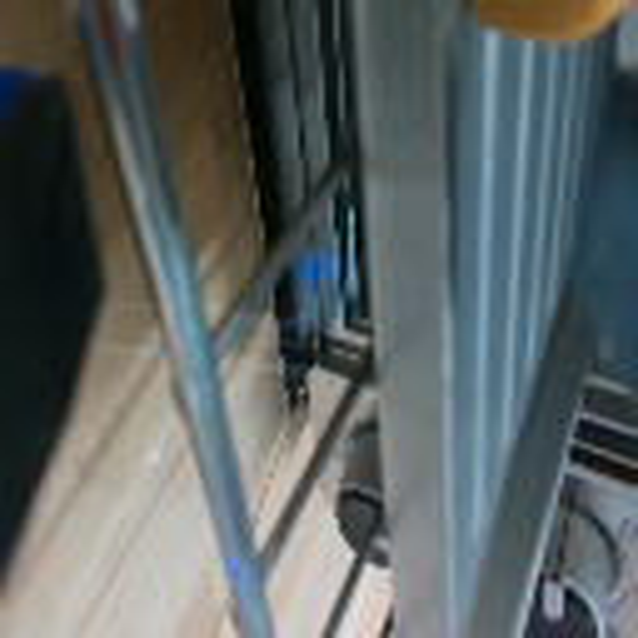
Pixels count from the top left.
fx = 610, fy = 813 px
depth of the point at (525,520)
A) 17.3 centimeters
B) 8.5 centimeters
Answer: A
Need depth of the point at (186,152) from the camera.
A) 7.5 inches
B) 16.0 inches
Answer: A
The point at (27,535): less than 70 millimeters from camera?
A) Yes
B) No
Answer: B
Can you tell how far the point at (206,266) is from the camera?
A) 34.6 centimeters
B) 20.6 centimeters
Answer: B
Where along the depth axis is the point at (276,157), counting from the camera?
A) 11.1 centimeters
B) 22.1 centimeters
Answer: B
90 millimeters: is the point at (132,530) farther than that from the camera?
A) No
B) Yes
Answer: B
